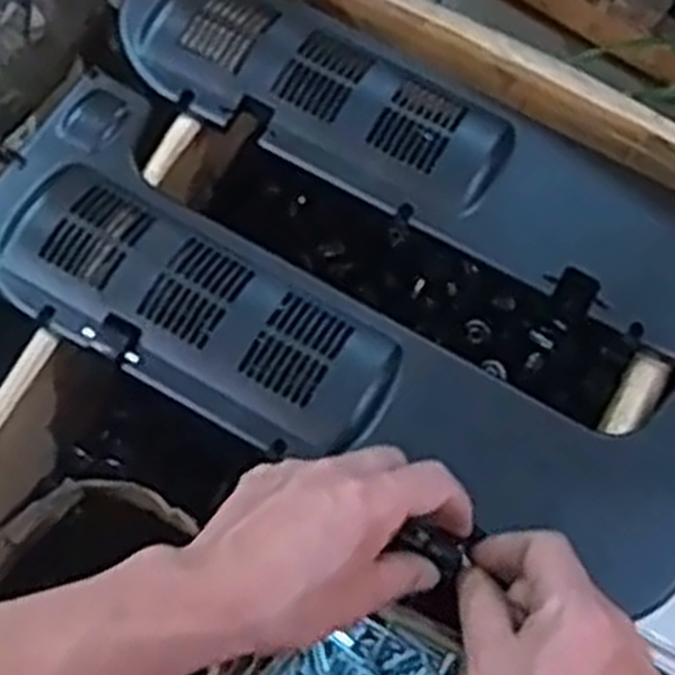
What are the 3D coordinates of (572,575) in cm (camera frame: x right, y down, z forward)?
(11.5, 11.6, 54.2)

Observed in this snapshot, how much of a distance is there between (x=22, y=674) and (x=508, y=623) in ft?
0.78

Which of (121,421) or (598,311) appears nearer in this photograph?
(598,311)

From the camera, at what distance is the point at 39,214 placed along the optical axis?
0.68 m

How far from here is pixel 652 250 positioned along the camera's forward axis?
713 millimetres

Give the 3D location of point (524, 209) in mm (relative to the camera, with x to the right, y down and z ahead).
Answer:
(119, -81, 708)

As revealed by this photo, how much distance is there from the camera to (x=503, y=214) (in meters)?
0.70

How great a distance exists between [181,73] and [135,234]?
118 mm

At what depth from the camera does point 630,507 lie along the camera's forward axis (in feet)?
2.17

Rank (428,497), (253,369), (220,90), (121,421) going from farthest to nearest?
1. (121,421)
2. (220,90)
3. (253,369)
4. (428,497)

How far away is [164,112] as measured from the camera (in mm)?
724

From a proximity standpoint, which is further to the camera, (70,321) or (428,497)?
(70,321)

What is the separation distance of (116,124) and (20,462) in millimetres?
227

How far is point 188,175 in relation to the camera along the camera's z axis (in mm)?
749

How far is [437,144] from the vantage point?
71.4 centimetres

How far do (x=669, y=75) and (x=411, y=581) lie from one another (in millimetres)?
1315

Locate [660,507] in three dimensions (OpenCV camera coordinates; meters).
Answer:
(0.192, 0.101, 0.658)

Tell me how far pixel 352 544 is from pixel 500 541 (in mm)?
96

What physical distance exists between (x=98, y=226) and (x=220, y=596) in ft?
0.90

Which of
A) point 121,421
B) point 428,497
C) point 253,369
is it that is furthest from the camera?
point 121,421

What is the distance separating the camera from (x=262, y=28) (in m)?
0.73

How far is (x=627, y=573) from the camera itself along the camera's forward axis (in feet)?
2.12

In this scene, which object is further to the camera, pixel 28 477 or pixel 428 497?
pixel 28 477
